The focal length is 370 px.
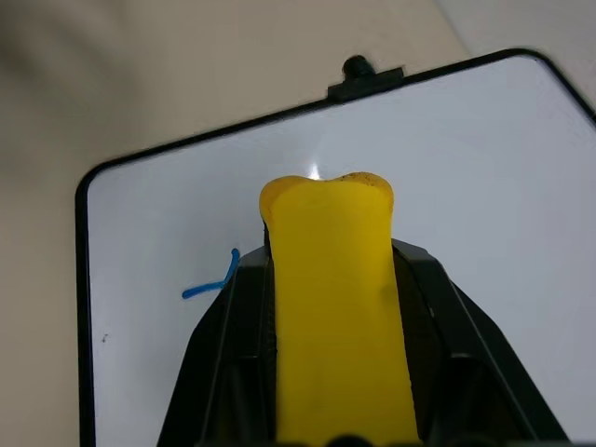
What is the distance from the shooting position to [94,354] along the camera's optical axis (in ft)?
0.410

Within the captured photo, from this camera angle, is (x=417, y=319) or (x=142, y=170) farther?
(x=142, y=170)

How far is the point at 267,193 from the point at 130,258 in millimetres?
72

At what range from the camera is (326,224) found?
3.47 inches

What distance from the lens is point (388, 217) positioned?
3.64 inches

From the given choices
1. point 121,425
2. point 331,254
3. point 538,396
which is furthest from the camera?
point 121,425

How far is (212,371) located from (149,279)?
0.084m

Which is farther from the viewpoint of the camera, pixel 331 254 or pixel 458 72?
pixel 458 72

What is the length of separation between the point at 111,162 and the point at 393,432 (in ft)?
0.485

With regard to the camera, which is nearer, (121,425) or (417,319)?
(417,319)

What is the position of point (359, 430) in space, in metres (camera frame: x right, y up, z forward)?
(0.013, -0.039, 0.069)

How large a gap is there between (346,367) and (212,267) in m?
0.075

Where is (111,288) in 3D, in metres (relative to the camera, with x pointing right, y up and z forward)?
(-0.066, -0.024, 0.133)

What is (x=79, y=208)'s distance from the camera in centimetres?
14.7

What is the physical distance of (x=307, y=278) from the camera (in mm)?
82

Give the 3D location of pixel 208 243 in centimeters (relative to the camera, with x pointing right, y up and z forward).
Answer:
(-3.2, -0.8, 13.9)

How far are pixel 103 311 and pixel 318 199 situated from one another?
3.60 inches

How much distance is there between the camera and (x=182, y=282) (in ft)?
0.438

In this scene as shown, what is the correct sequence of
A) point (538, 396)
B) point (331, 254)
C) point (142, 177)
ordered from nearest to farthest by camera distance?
point (538, 396) < point (331, 254) < point (142, 177)

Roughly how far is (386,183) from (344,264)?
2.7 centimetres

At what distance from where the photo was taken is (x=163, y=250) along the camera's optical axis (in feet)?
0.453

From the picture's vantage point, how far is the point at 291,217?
9.0cm

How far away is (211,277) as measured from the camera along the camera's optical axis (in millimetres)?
134
